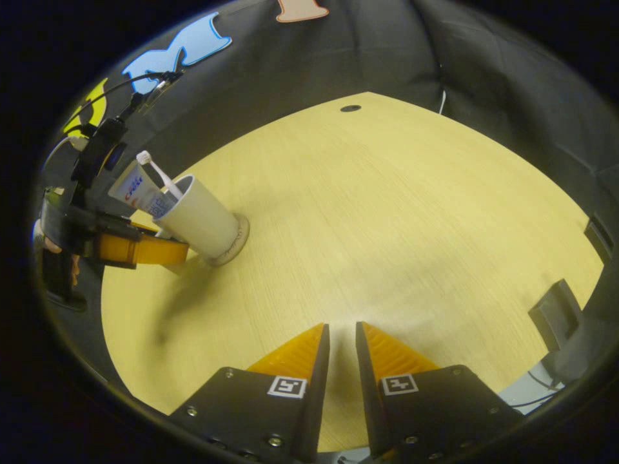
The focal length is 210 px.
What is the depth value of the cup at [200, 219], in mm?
219mm
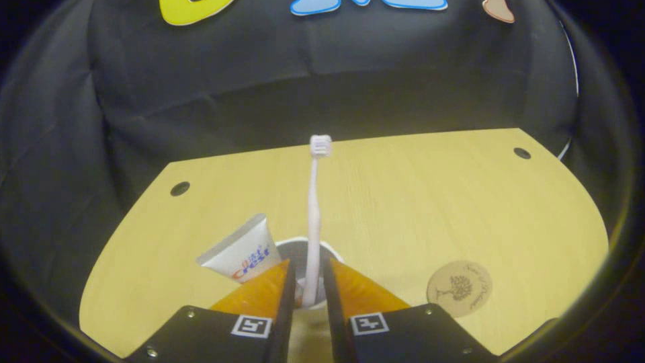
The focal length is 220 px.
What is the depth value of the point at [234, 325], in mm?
62mm
